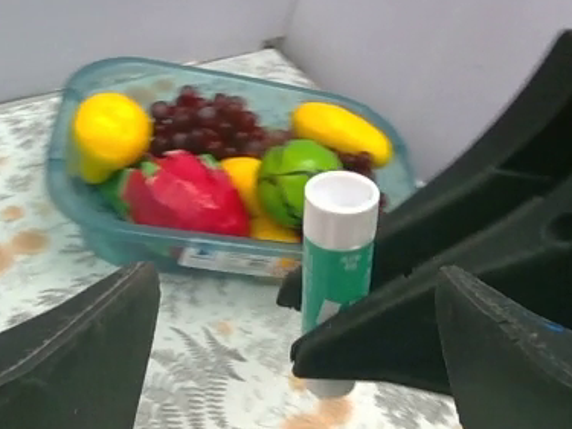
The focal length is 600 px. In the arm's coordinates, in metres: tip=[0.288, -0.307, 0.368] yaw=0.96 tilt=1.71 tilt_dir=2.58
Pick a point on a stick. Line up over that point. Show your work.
Stick: pixel (339, 246)
Spot straight below the gripper: below the image
Gap right in the image ≈ 0.009 m
Gap up in the image ≈ 0.008 m
Image right, in the arm's axes = (cos(yaw), sin(yaw)) = (cos(0.96), sin(0.96)) = (0.574, 0.819)
Image up, in the arm's axes = (-sin(yaw), cos(yaw)) = (-0.819, 0.574)
Move = gap right · image right + gap up · image up = 0.009 · (0.574, 0.819) + 0.008 · (-0.819, 0.574) = (-0.001, 0.012) m
Goal = tip + move = (0.288, -0.307) + (-0.001, 0.012) = (0.287, -0.295) m
Distance to move = √((-0.001)² + 0.012²) = 0.012 m
Lined up already (within 0.02 m)? 0.012 < 0.02, so yes
